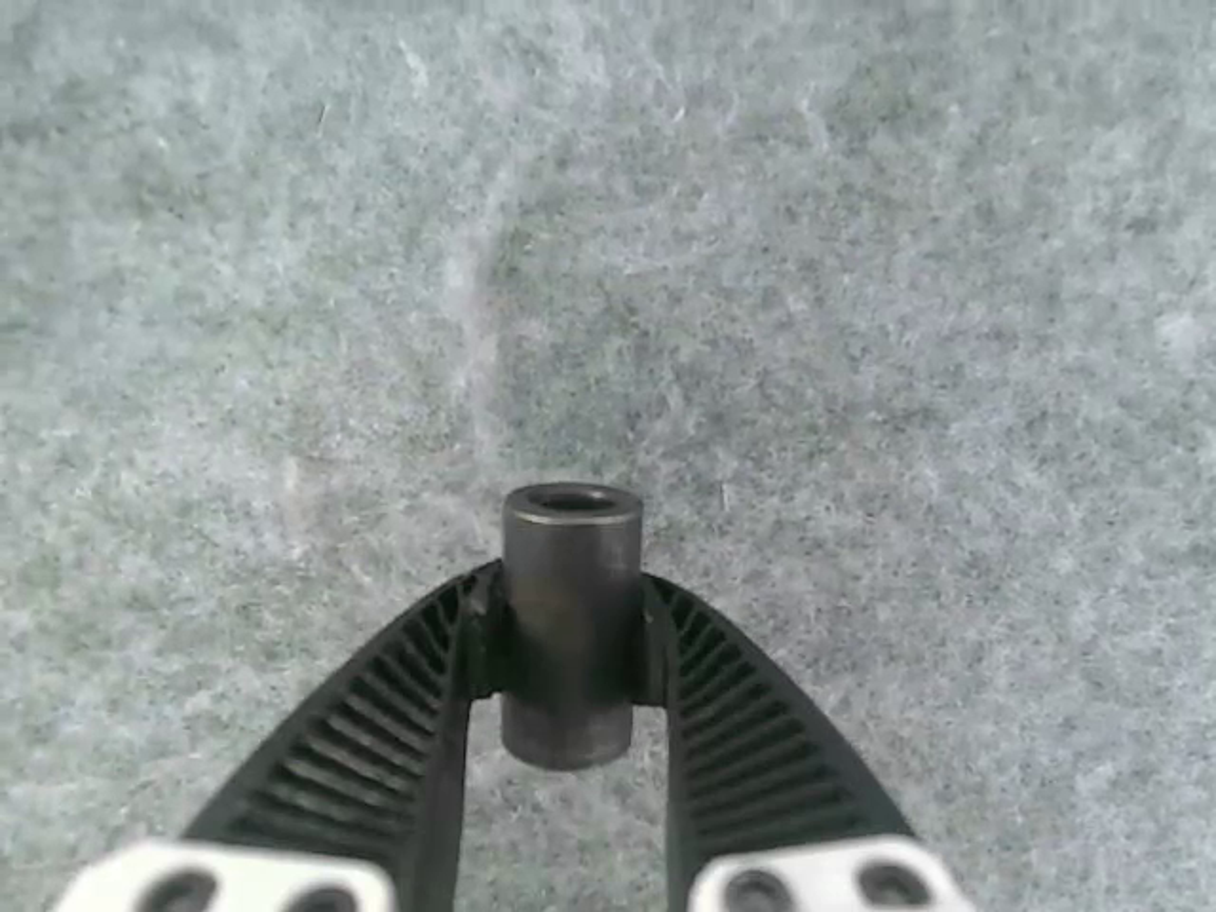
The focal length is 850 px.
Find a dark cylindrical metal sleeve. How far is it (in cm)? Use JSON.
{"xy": [569, 553], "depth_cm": 11.6}
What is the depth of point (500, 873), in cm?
15.8
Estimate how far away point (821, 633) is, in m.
0.159
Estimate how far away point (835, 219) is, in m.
0.156
